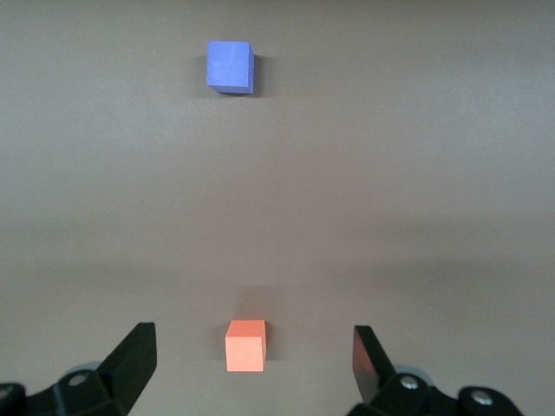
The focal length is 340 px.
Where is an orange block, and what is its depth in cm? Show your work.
Pixel: (245, 337)
Edges: (245, 320), (245, 371)
Size in pixels = 371 − 320 = 51 px
Physical size ≈ 8.3 cm
Distance = focal length × physical size ÷ size in pixels = 340 × 8.3 ÷ 51 = 55.3 cm
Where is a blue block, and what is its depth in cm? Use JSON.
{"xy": [230, 60], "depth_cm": 46.8}
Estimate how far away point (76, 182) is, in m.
0.570
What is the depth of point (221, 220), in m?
0.571
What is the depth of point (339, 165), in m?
0.546
